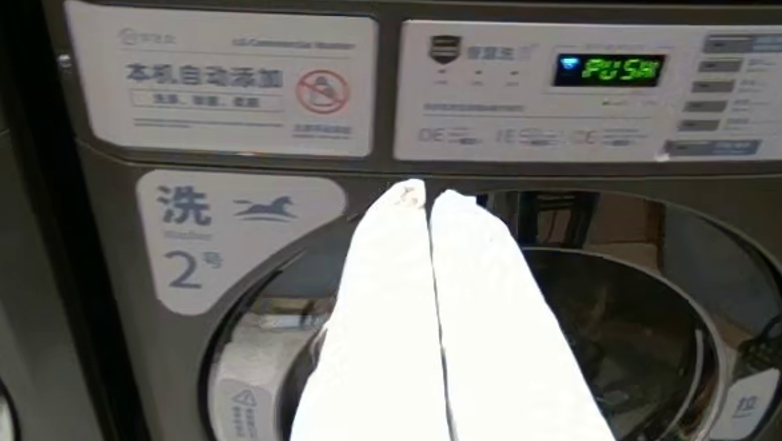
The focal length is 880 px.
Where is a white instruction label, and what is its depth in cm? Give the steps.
Pixel: (214, 82)
Edges: (79, 72), (373, 90)
Span in the image = √((373 − 79)² + (90 − 72)²) = 295 px
Physical span ≈ 19.1 cm
Distance from the camera = focal length × physical span ÷ span in the image = 880 × 19.1 ÷ 295 = 57.0 cm
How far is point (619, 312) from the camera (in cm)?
74.4
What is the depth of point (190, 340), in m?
0.748
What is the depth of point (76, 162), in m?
0.714
